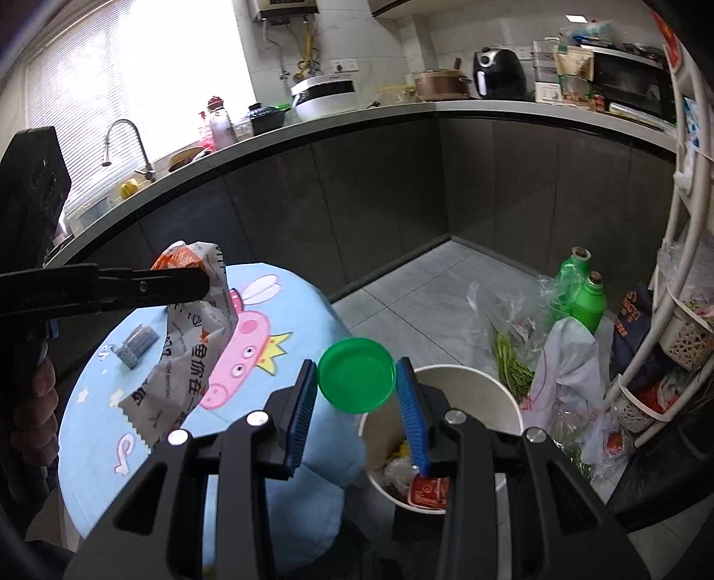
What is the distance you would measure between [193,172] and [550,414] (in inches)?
51.19

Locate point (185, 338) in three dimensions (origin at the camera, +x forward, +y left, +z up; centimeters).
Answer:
(12.7, 9.4, -2.3)

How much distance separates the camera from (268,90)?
3.673 feet

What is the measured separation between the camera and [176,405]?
8.3 cm

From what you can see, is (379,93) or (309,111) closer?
(309,111)

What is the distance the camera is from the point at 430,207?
4.393ft

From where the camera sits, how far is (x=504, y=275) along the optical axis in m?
1.179

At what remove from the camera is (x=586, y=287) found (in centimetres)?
55.9

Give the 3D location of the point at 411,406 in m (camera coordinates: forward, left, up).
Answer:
(0.089, -0.019, -0.038)

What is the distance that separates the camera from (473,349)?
91.1 cm

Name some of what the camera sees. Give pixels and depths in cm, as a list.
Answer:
- round tabletop (308, 294): 37.3 cm
- white paper bucket (472, 379): 33.2 cm
- green plastic lid (357, 374): 12.7 cm
- red sachet (428, 490): 30.4 cm

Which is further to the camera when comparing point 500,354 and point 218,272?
point 500,354

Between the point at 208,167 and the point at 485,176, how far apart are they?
1.137 meters

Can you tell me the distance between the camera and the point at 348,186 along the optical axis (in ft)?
3.444

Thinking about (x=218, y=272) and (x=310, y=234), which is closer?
(x=218, y=272)

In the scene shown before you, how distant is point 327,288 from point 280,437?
1.161 m

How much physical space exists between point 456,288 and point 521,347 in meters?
0.474

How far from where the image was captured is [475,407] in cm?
35.7
